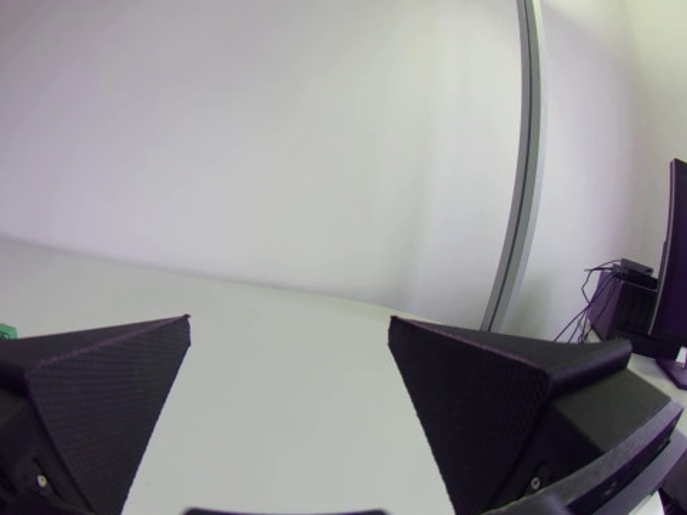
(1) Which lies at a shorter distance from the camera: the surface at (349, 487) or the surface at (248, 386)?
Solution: Closer: the surface at (349, 487)
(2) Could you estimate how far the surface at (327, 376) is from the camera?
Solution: 44.4 cm from the camera.
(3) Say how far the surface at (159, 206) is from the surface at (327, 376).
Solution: Straight line: 56.6 cm.
